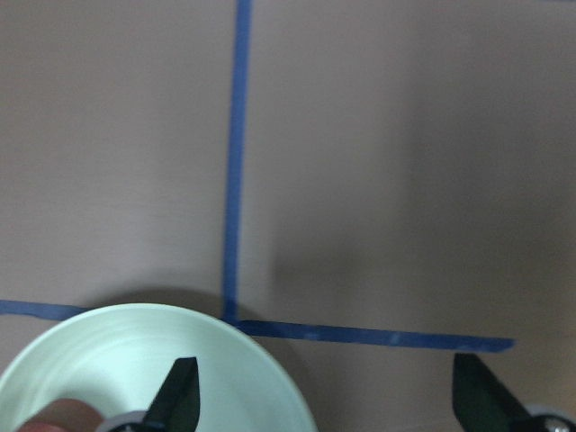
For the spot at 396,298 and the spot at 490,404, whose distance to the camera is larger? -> The spot at 396,298.
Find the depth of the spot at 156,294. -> About 9.7 inches.
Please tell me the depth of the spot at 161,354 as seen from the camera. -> About 9.3 inches.
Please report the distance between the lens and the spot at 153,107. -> About 9.4 inches.
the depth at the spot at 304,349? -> About 9.6 inches.
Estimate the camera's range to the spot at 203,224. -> About 9.5 inches.
